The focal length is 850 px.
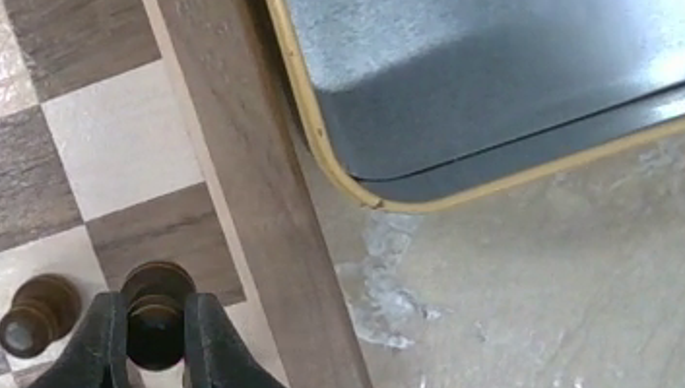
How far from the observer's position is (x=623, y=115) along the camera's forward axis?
0.224 meters

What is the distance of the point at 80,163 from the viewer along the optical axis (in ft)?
0.625

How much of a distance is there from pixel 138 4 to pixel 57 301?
0.071 meters

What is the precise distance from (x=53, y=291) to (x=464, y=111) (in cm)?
11.0

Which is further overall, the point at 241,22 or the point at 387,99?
the point at 387,99

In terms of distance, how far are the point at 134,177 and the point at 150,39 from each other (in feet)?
0.104

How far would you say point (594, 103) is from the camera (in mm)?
224

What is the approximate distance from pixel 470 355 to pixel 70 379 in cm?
15.3

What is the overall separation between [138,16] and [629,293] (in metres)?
0.144

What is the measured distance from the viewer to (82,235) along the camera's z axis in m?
0.193

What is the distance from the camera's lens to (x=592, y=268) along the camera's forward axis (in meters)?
0.233

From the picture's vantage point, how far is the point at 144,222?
0.636 ft

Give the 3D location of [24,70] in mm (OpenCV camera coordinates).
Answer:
(-73, -29, 186)

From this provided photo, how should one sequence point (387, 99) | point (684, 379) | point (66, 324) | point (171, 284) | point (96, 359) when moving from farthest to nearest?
point (684, 379)
point (387, 99)
point (66, 324)
point (171, 284)
point (96, 359)

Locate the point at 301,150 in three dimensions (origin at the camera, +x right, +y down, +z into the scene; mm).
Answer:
(-11, -11, 218)

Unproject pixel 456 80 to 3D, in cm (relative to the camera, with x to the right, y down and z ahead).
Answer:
(2.7, -2.8, 22.0)

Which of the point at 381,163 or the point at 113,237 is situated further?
the point at 381,163

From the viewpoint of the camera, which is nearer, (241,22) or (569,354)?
(241,22)

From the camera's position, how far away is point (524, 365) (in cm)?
23.5

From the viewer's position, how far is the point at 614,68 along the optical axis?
8.81 inches

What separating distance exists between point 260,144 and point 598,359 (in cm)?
10.9

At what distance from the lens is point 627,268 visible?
0.769 feet

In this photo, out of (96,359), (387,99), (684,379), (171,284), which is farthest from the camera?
(684,379)
